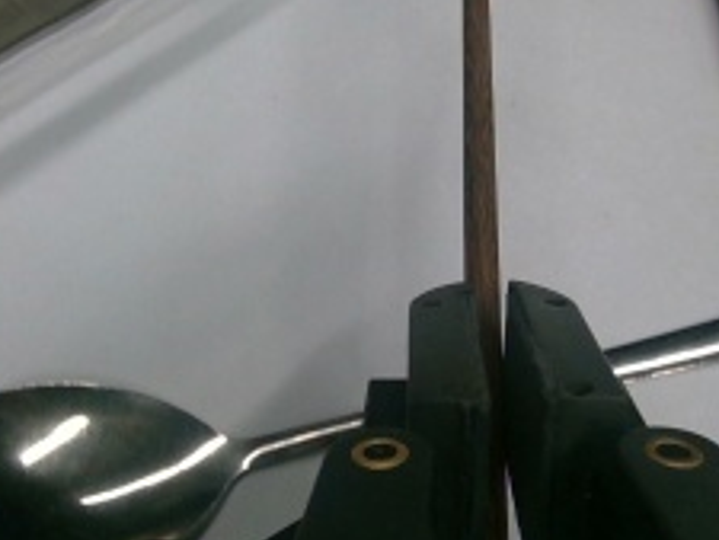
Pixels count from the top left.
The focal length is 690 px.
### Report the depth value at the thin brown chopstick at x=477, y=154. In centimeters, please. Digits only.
10.8

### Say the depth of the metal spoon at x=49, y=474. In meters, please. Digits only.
0.114

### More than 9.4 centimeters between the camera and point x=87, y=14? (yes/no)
Yes.

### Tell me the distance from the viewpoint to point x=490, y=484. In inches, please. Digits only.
3.3

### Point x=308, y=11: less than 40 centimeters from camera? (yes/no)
Yes.

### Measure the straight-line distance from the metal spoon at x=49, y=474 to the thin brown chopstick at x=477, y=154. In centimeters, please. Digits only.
8.5

